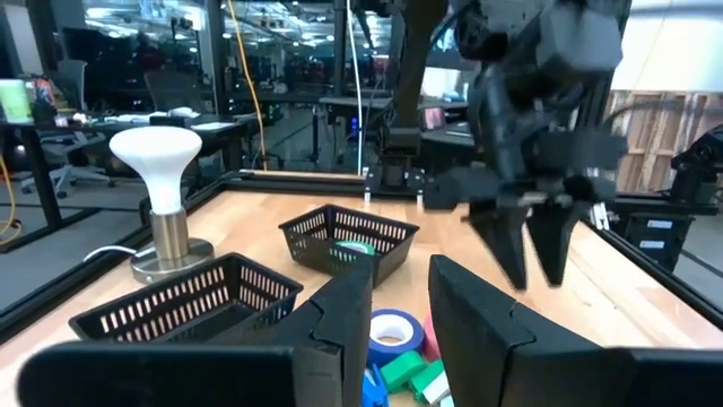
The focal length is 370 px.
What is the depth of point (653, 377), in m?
0.035
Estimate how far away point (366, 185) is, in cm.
77.8
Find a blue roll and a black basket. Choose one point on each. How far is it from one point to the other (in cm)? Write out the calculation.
Blue roll: pixel (395, 326), depth ≈ 35.2 cm
Black basket: pixel (334, 224), depth ≈ 56.8 cm
Difference in the image plane ≈ 11.7 cm
Depth difference = 56.8 − 35.2 = 21.6 cm
Total distance = √(difference in the image plane² + depth difference²) = √(11.7² + 21.6²) = 24.6 cm
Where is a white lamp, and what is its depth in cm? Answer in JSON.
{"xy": [156, 148], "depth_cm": 40.1}
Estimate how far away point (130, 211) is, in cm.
313.1
